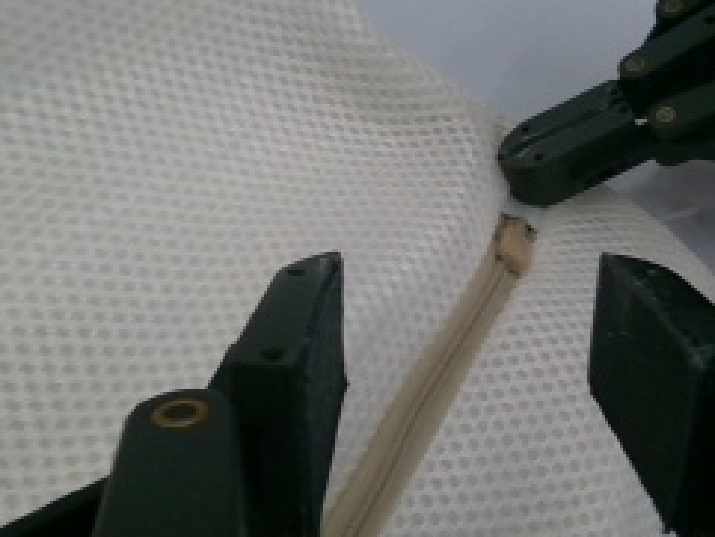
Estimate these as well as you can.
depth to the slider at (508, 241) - 8 inches
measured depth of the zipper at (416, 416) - 6 inches
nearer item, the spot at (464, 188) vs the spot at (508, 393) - The spot at (508, 393)
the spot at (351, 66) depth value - 8 inches
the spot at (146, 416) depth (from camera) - 3 inches
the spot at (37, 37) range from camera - 7 inches
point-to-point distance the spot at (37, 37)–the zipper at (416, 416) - 5 inches
